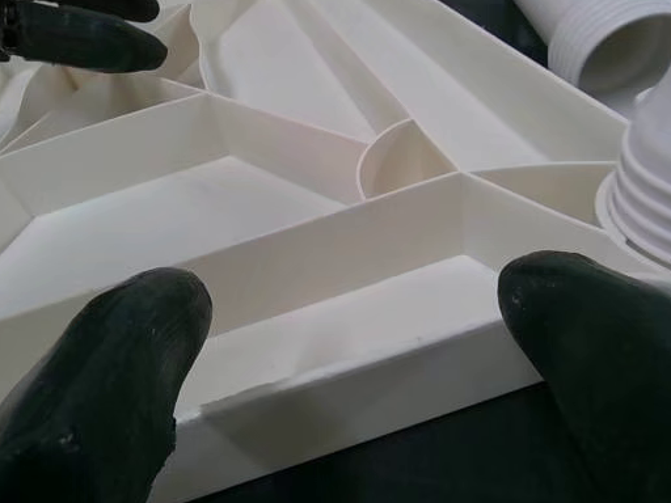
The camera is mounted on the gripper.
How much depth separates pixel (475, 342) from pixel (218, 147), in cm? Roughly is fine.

13 cm

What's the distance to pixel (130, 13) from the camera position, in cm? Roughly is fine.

30 cm

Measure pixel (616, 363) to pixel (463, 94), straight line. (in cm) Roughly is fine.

19 cm

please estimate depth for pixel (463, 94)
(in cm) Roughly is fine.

24 cm

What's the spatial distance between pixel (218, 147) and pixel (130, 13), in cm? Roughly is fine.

11 cm

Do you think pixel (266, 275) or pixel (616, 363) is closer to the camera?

Pixel (616, 363)

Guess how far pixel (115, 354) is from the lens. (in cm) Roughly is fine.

7 cm

